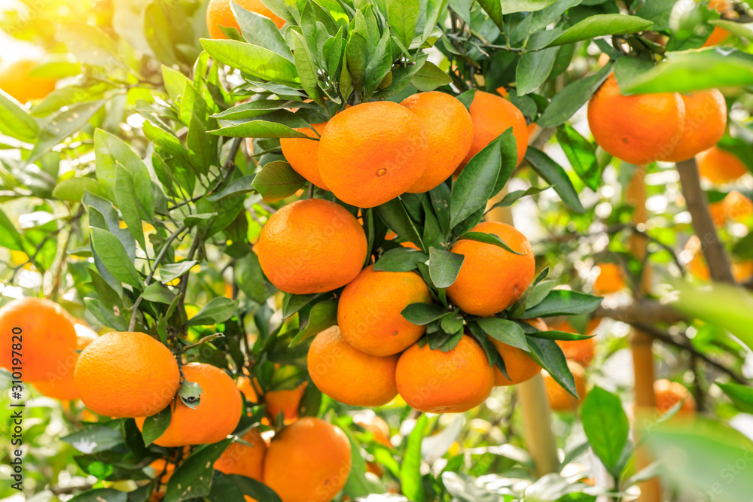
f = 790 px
From where this photo was taken, how far away is point (214, 184)?
[1] 23.3 in
[2] 106.6 in
[3] 10.9 in
[4] 49.9 in
[1] 23.3 in
From where this photo was taken, how far away is the orange fruit seen at (312, 247)?
[1] 36.5 in
[2] 68.4 in
[3] 19.4 in
[3] 19.4 in
From where this photo was taken, how far away is the ripe orange seen at (373, 153)?
[1] 31.5 in
[2] 17.7 in
[2] 17.7 in
From where this photo was taken, how far away is the green leaf seen at (602, 28)?
[1] 20.4 in
[2] 52.2 in
[3] 32.6 in
[4] 83.4 in
[1] 20.4 in
From where this photo was taken, how far away is point (135, 176)?
[1] 22.1 in
[2] 5.1 in
[3] 2.4 in
[4] 10.6 in
[1] 22.1 in
From where this photo was taken, how far away is point (401, 154)?
[1] 17.9 in
[2] 62.9 in
[3] 117.6 in
[4] 33.6 in
[1] 17.9 in
Could you estimate how far point (436, 147) is from the camera?
[1] 19.1 in
[2] 35.4 in
[1] 19.1 in
